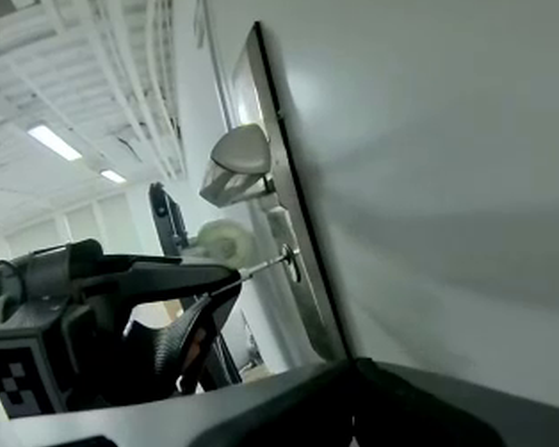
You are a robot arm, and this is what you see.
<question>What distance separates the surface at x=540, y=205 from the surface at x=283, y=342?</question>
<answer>approximately 77.3 cm</answer>
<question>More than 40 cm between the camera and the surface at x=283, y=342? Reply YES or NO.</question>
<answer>YES</answer>
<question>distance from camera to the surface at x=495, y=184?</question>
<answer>approximately 6.7 cm</answer>
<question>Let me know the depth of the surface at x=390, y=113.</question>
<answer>approximately 10.3 cm</answer>
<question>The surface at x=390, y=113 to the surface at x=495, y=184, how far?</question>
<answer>approximately 5.5 cm</answer>
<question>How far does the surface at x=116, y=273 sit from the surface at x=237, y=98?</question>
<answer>approximately 19.2 cm</answer>
